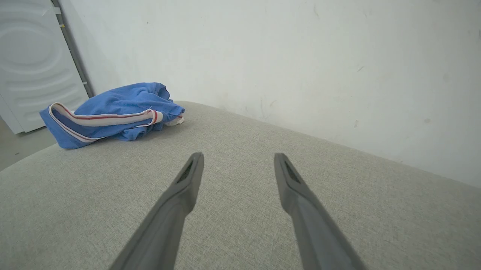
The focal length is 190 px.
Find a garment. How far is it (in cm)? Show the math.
Location: (130, 111)
Endpoints: (50, 131), (172, 102)
Apparent size = sqrt((172 - 50)**2 + (131 - 102)**2) = 125 px
Physical size ~ 22.6 cm
Depth = focal length * physical size / apparent size = 190 * 22.6 / 125 = 34.4 cm
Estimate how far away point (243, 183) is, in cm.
24.7
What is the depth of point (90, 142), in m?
0.347
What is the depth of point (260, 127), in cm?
41.9
